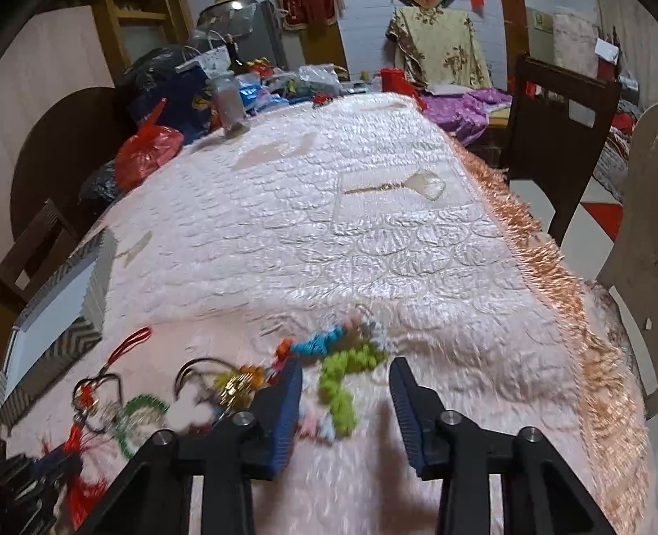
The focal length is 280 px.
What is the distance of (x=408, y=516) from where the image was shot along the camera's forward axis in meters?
0.08

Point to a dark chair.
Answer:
(558, 111)

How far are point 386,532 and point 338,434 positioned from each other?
2.28 inches

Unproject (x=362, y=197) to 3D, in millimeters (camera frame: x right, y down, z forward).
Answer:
(33, -70, 270)

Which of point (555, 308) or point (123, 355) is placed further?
point (123, 355)

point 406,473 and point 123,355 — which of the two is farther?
point 123,355

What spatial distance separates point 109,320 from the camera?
0.23 meters

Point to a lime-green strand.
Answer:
[338,395]

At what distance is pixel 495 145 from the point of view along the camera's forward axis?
4.660 feet

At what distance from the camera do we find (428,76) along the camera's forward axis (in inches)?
82.67

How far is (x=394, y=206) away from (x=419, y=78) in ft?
8.87

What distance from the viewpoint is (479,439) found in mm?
55

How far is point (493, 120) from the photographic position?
1384 mm

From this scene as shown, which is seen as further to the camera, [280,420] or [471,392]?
[471,392]

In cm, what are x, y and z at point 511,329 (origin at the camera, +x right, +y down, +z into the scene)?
(10.3, 3.3, 13.0)

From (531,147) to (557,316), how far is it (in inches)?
30.10

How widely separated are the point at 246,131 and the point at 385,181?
0.49 meters

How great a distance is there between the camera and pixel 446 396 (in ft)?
0.40

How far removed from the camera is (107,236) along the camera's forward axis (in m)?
0.33
